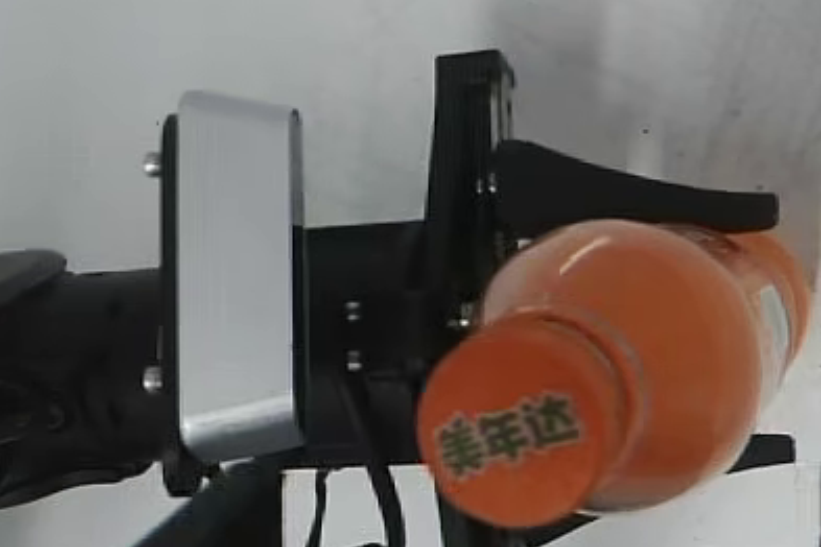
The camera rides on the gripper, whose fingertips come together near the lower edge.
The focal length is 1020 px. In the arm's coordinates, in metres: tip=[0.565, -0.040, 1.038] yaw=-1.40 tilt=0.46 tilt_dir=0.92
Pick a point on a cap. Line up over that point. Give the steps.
Cap: pixel (527, 422)
Where the gripper would land: (621, 471)
Offset right in the image ≈ -0.012 m
Offset up in the image ≈ 0.008 m
Image right, in the arm's axes = (cos(yaw), sin(yaw)) = (cos(-1.40), sin(-1.40)) = (0.170, -0.985)
Image up, in the arm's axes = (-sin(yaw), cos(yaw)) = (0.985, 0.170)
Move = offset right * image right + offset up * image up = -0.012 * (0.170, -0.985) + 0.008 * (0.985, 0.170) = (0.006, 0.013) m
Target = tip + move = (0.565, -0.040) + (0.006, 0.013) = (0.571, -0.027) m
Length of the move = sqrt(0.006^2 + 0.013^2) = 0.014 m
Lined up before moving (within 0.02 m)? 0.014 < 0.02, so yes
